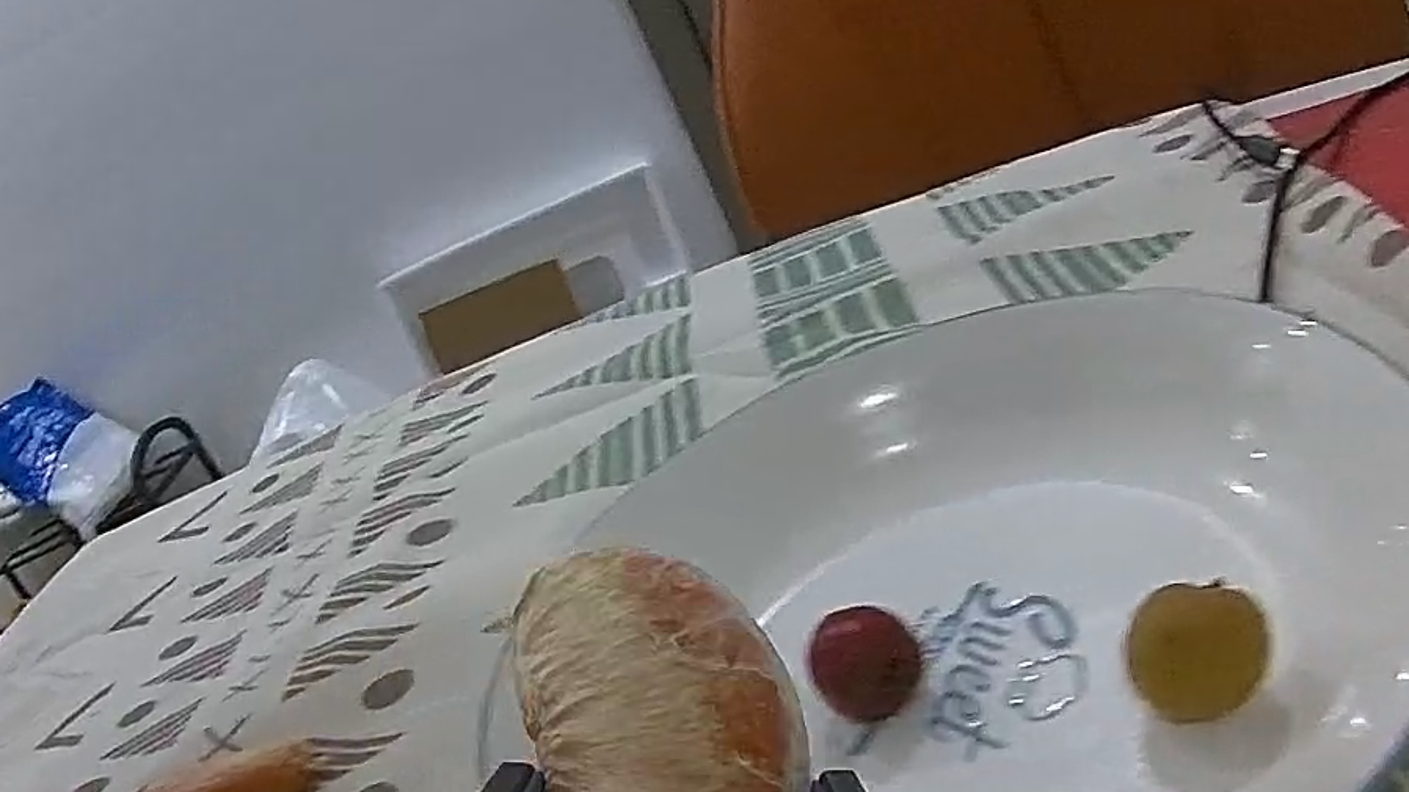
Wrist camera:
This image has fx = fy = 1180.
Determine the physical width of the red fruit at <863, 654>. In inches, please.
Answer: 1.0
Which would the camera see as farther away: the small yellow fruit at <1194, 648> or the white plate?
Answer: white plate
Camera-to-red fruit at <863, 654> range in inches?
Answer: 9.3
